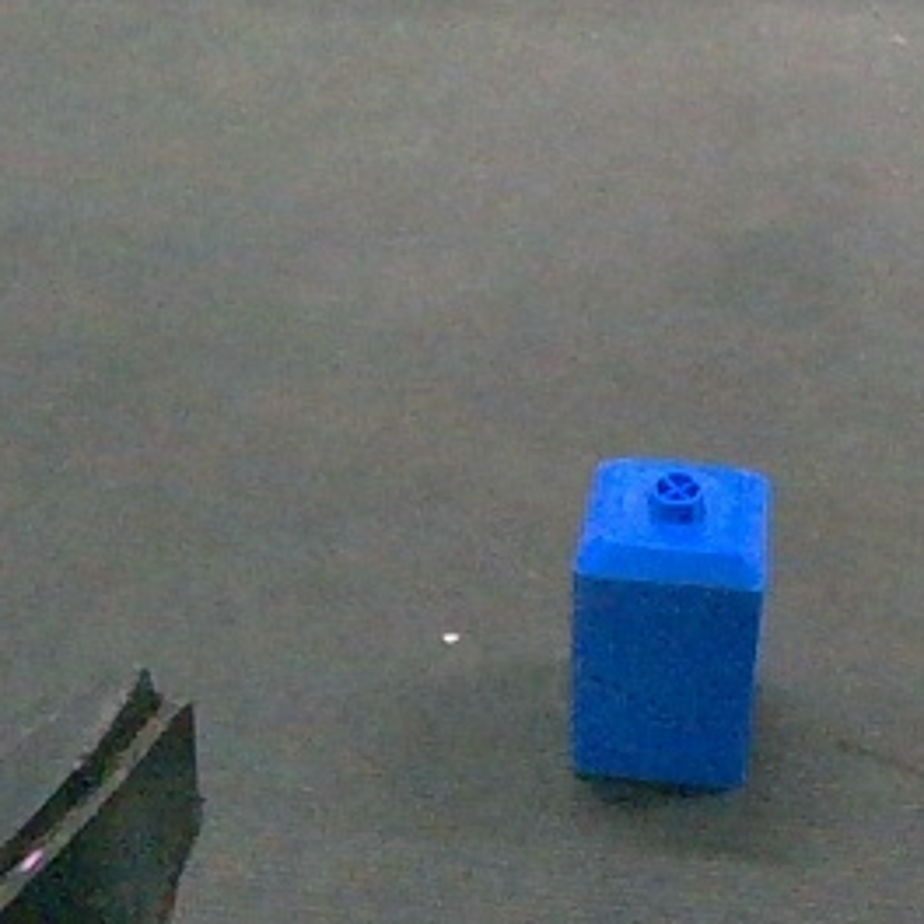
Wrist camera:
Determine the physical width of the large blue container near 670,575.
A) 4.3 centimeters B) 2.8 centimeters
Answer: A
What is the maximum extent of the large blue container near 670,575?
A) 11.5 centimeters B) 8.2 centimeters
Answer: B
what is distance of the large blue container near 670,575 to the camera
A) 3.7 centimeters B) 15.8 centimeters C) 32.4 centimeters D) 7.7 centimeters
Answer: C
